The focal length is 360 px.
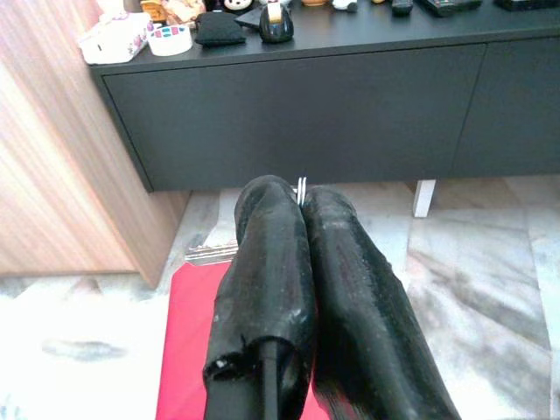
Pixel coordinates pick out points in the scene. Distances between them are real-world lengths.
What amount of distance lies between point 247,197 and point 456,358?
2.803 feet

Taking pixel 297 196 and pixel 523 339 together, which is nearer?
pixel 297 196

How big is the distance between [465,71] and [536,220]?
1.928 feet

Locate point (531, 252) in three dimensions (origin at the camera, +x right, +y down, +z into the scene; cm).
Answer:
(67.5, 12.8, 94.7)

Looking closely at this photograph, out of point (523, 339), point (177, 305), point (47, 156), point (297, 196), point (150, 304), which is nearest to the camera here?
point (297, 196)

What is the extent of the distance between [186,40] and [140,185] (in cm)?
38.1

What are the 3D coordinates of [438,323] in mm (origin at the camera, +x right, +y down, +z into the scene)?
(374, 278, 831)

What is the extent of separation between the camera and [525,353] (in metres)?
0.77

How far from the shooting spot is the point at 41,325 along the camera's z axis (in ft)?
3.11

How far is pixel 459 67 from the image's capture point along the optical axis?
693 millimetres

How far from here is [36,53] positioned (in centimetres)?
61.1

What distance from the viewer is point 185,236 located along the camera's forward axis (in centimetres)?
112.8

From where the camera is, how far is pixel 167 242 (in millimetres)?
1056

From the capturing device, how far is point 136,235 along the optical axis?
2.914ft

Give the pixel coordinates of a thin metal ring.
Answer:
(304, 186)

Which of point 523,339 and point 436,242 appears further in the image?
point 436,242

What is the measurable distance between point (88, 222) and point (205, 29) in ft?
1.64

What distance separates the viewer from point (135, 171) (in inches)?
35.42
